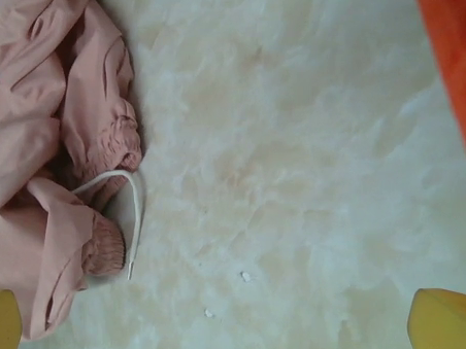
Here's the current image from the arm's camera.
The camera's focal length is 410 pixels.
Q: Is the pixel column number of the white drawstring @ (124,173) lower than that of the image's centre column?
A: Yes.
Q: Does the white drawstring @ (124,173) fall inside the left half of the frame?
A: Yes.
